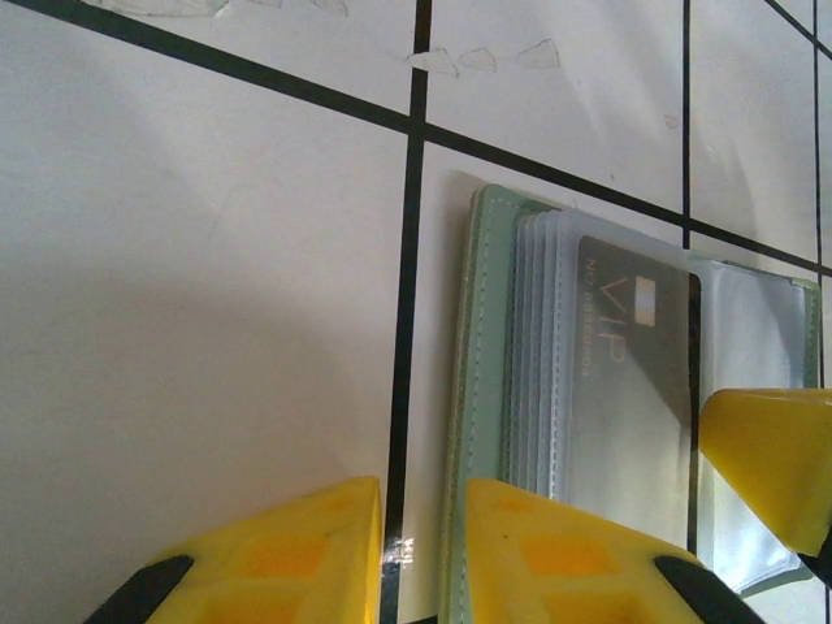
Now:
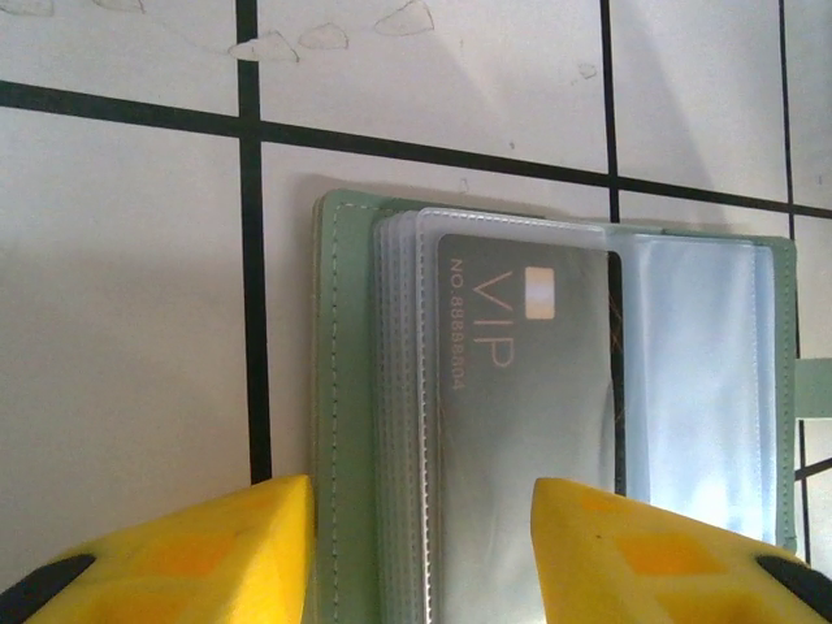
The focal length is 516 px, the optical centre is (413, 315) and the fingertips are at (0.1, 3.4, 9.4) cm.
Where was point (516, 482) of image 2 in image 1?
[620, 472]
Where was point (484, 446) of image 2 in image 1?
[600, 432]
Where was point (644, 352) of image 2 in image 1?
[713, 368]
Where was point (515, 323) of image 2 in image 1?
[627, 324]
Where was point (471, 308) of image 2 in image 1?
[597, 305]
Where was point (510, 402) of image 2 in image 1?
[620, 395]
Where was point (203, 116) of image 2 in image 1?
[382, 110]
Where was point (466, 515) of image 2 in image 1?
[583, 497]
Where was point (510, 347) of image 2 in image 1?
[623, 346]
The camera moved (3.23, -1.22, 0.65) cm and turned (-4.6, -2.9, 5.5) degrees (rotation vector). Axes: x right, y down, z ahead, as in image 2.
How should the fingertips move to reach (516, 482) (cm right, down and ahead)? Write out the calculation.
Match in image 1: (620, 472)
Lens distortion: small
Without the rotation = (620, 472) rotated by (4.6, 2.9, -5.5) degrees = (659, 409)
Shift in x = 659 - 516 = 143 px
Pixels from centre = 659 - 413 = 246 px
Depth = (focal length · move right - pixels from centre · move ahead) / shift = (516 · 3.23 - 246 · 0.65) / 143 = (1666.68 - 159.9) / 143 = 1506.78 / 143 = 10.5 cm
Right of the camera = (x - centre x) · depth / focal length = (516 - 413) · 10.5 / 516 = 2.1 cm
Down from the camera = (y - centre y) · depth / focal length = (482 - 315) · 10.5 / 516 = 3.4 cm
From the fingertips = (right, down, depth) - fingertips = (2.1, 3.4, 10.5) - (0.1, 3.4, 9.4) = (2.0, 0.0, 1.1) cm
Between the fingers? maybe
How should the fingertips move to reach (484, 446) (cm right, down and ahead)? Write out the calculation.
Match in image 1: (600, 432)
Lens distortion: small
Without the rotation = (600, 432) rotated by (4.6, 2.9, -5.5) degrees = (636, 371)
Shift in x = 636 - 484 = 152 px
Pixels from centre = 636 - 413 = 223 px
Depth = (focal length · move right - pixels from centre · move ahead) / shift = (516 · 3.23 - 223 · 0.65) / 152 = (1666.68 - 144.95) / 152 = 1521.73 / 152 = 10.0 cm
Right of the camera = (x - centre x) · depth / focal length = (484 - 413) · 10.0 / 516 = 1.4 cm
Down from the camera = (y - centre y) · depth / focal length = (446 - 315) · 10.0 / 516 = 2.5 cm
From the fingertips = (right, down, depth) - fingertips = (1.4, 2.5, 10.0) - (0.1, 3.4, 9.4) = (1.3, -0.9, 0.6) cm
Between the fingers? maybe
